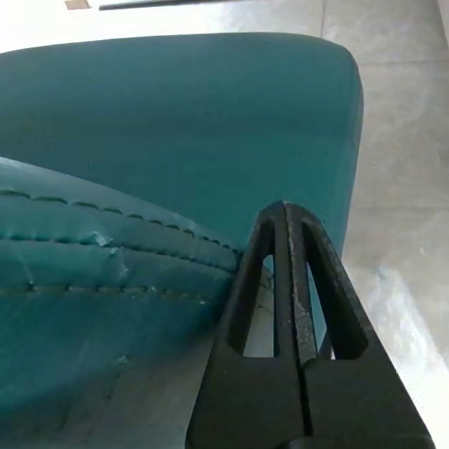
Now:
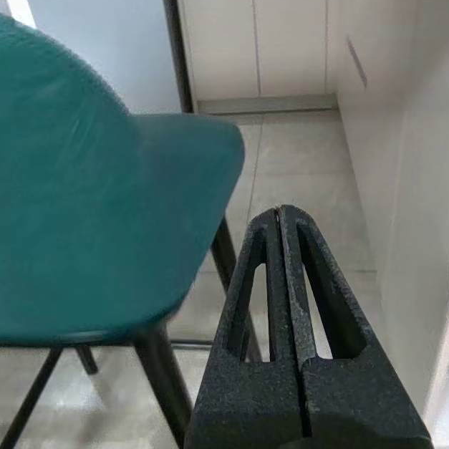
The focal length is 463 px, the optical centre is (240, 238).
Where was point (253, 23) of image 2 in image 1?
out of view
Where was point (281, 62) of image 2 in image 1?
out of view
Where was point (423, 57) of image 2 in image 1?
out of view
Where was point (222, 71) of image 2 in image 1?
out of view
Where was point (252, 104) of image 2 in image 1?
out of view
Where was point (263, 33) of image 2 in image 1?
out of view
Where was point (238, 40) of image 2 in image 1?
out of view
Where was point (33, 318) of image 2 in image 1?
out of view
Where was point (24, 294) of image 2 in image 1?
out of view
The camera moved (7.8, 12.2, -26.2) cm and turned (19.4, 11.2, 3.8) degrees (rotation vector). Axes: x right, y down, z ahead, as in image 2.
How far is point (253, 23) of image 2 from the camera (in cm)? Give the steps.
Match in image 1: out of view, so can't triangulate
Depth by eye ≈ 207.3 cm
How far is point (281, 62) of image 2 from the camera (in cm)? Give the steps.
Match in image 1: out of view, so can't triangulate
Depth by eye ≈ 215.6 cm
